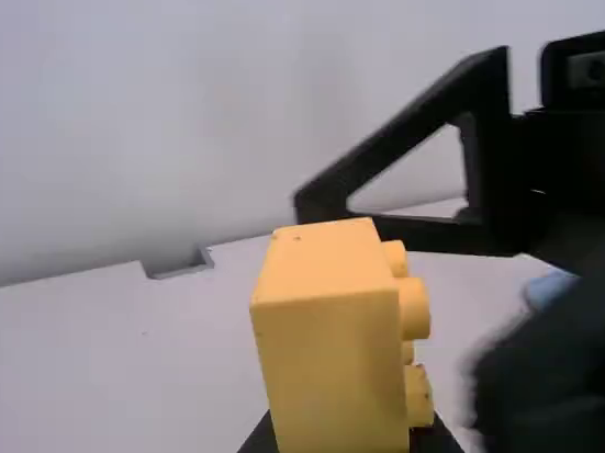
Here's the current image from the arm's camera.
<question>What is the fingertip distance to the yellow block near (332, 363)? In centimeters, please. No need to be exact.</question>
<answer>4</answer>
